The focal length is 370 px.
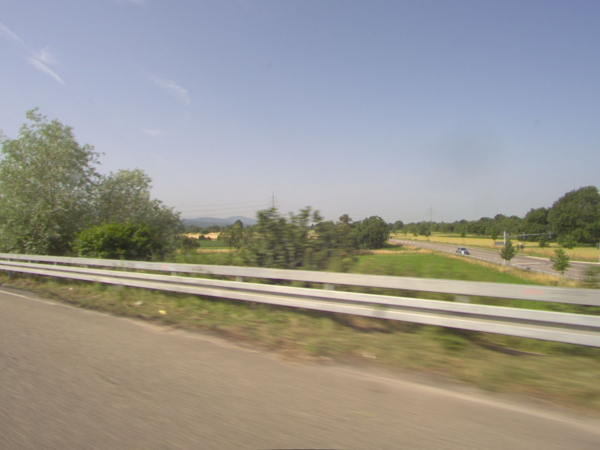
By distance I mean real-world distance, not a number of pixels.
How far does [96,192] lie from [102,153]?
7.92 ft

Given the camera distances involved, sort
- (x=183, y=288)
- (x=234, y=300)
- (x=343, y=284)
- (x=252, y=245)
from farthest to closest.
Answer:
(x=252, y=245) > (x=183, y=288) > (x=234, y=300) > (x=343, y=284)

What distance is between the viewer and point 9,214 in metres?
16.7

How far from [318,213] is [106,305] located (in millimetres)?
5597

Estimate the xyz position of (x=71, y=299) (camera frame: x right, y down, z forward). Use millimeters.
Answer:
(-5594, 1748, 9013)

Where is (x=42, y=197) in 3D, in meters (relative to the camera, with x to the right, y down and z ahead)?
(-11.68, -1.20, 16.80)

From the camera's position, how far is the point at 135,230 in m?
17.7

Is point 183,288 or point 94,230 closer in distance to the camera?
point 183,288

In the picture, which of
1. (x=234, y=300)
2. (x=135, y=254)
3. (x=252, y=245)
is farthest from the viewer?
(x=135, y=254)

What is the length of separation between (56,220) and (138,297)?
11.5 meters

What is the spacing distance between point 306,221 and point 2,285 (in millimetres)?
10237

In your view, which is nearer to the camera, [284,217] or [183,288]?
[183,288]

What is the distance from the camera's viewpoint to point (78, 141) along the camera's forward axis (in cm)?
1807

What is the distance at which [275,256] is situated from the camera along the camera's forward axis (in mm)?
9688

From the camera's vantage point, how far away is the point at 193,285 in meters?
7.45

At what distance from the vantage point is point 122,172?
22320 mm

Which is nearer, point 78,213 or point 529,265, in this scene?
point 78,213

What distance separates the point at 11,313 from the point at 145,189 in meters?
12.7

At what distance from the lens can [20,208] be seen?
17.4 meters

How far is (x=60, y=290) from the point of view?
33.5 ft

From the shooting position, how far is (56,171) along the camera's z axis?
65.5ft

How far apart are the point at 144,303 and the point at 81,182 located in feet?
45.3

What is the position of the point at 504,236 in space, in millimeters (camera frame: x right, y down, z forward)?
(35947, 1905, 64294)
